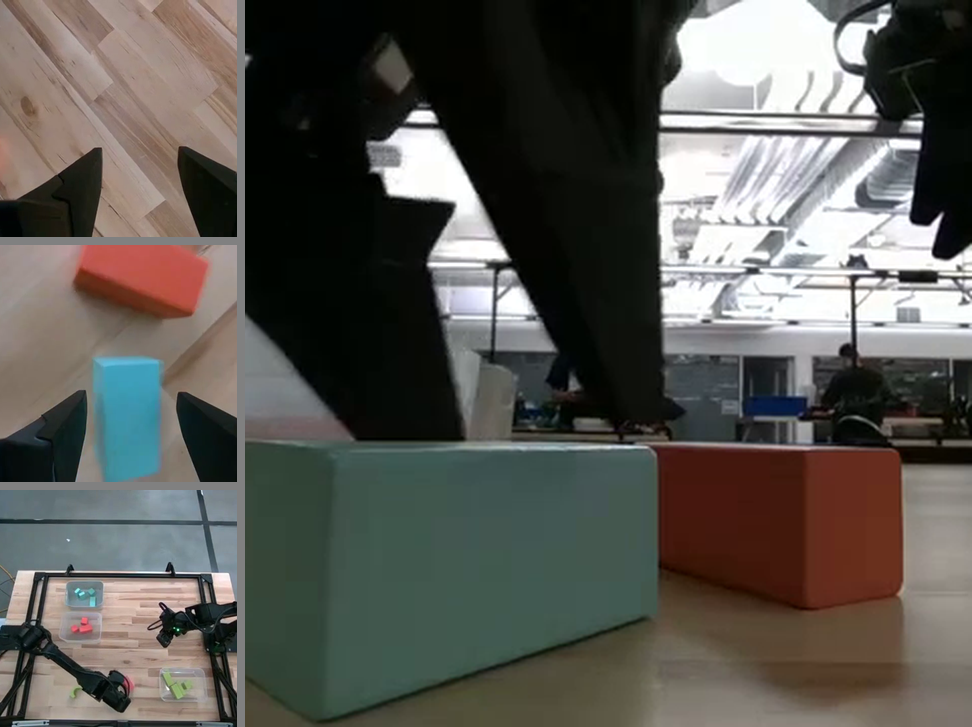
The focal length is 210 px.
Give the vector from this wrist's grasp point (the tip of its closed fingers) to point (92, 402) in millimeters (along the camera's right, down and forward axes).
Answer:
(-26, 4, 21)

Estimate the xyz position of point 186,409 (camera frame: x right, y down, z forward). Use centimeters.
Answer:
(3.0, 2.0, 9.3)

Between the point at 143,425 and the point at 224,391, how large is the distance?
8.6 cm

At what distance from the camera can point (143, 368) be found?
10.4cm

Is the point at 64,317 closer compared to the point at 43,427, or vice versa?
the point at 43,427

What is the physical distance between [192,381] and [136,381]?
0.208ft

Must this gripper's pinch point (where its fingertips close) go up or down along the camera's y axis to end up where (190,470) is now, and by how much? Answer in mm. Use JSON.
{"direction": "down", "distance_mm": 61}

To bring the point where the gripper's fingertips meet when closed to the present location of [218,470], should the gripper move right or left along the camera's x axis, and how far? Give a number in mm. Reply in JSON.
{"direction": "right", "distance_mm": 23}

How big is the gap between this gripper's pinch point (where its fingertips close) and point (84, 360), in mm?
41

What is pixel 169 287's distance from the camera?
0.103m

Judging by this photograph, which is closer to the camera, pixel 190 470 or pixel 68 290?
pixel 68 290

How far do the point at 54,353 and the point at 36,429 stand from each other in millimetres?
61

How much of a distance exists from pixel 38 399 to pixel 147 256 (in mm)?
94

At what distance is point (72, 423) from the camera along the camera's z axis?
80mm

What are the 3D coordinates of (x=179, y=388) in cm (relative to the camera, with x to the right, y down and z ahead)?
(4.3, 1.8, 14.7)

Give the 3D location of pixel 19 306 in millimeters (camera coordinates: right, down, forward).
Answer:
(-52, -30, 112)

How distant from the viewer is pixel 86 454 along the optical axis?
5.28 inches

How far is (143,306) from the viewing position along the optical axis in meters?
0.121

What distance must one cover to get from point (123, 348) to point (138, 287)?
4.3 cm

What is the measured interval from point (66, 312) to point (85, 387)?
44mm

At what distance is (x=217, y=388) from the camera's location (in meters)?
0.157

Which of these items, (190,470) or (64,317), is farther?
(190,470)

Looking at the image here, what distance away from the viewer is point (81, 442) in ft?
0.311

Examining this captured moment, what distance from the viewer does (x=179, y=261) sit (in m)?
0.103

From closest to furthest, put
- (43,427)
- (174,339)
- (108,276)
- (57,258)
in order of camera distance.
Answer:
(43,427) < (108,276) < (57,258) < (174,339)

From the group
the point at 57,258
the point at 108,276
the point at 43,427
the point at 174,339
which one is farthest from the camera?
the point at 174,339

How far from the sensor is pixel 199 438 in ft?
0.271
